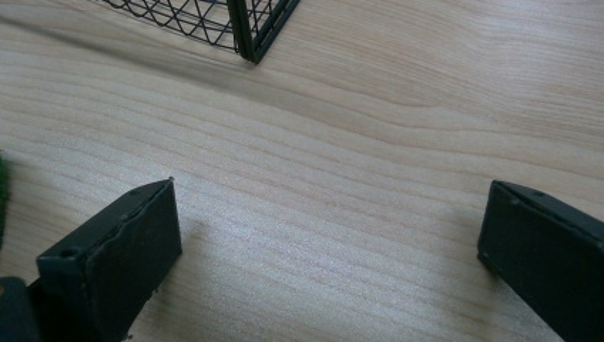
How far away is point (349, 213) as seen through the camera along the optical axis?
0.331 ft

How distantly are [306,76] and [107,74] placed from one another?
83 mm

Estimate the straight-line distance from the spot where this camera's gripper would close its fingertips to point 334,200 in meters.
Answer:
0.01

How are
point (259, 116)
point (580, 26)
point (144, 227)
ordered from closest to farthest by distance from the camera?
point (144, 227), point (259, 116), point (580, 26)

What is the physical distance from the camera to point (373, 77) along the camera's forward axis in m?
0.13

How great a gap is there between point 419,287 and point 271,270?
0.04 m

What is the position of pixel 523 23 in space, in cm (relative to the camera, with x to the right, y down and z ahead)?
(10.2, -6.8, 14.1)

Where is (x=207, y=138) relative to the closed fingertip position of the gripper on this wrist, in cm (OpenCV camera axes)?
(-4.3, -1.8, 0.2)

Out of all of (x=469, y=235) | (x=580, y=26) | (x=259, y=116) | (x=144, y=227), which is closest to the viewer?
(x=144, y=227)

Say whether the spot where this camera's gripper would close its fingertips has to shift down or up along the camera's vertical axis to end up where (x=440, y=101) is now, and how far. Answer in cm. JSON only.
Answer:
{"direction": "up", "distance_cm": 3.4}

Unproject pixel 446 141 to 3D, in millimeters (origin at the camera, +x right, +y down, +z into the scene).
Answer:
(53, -11, 113)

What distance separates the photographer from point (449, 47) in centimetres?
13.5

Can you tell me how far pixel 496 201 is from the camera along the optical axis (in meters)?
0.08

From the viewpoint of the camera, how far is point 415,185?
4.13 inches

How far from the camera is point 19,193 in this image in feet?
0.34

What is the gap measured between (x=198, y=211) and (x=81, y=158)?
0.05 metres

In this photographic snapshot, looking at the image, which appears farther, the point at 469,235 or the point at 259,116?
the point at 259,116

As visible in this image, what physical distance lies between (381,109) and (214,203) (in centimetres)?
7.1

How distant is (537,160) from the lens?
10.9 centimetres

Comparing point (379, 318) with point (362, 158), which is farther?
point (362, 158)

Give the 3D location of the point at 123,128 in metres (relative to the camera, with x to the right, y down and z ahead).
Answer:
(-0.067, -0.016, 0.116)

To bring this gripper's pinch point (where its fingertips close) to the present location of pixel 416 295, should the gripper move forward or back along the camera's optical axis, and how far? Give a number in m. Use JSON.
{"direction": "back", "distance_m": 0.023}

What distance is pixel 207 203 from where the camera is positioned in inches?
4.05

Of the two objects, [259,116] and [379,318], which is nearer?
[379,318]

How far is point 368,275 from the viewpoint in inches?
3.62
